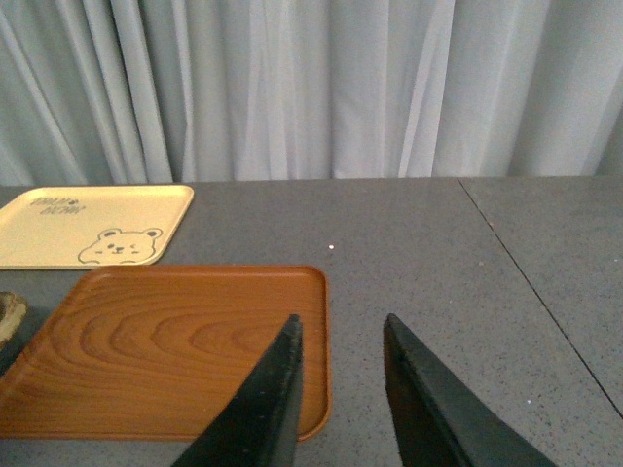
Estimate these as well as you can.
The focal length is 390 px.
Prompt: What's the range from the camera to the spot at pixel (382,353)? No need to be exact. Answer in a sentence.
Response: From the lens, the spot at pixel (382,353) is about 39 centimetres away.

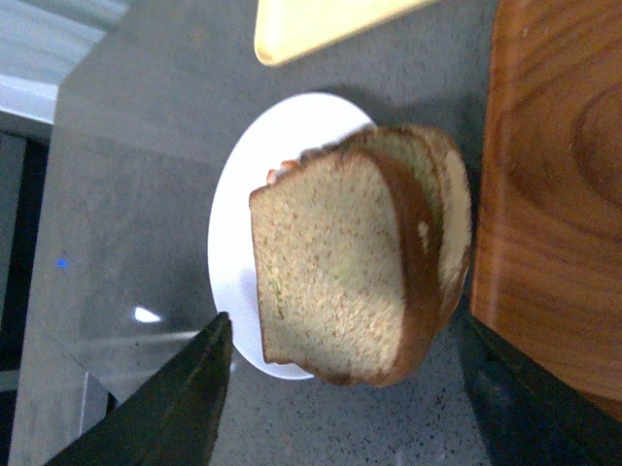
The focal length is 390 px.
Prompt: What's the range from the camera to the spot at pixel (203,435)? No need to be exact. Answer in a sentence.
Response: From the lens, the spot at pixel (203,435) is about 8 centimetres away.

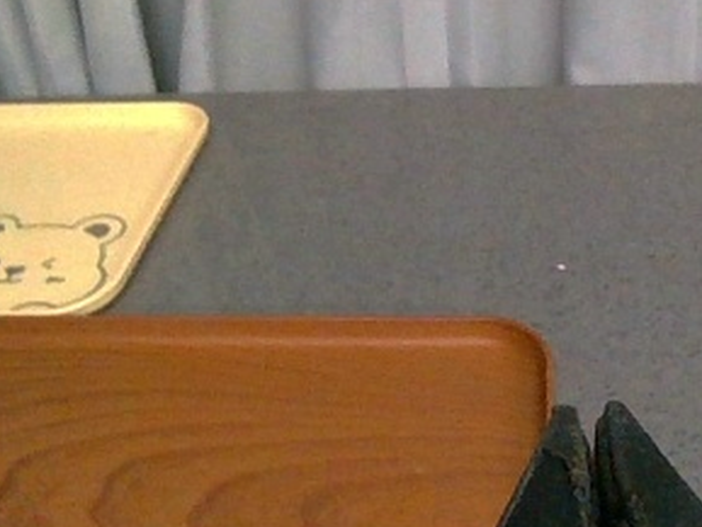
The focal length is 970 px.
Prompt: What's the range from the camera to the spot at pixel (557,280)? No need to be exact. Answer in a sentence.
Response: From the lens, the spot at pixel (557,280) is about 50 centimetres away.

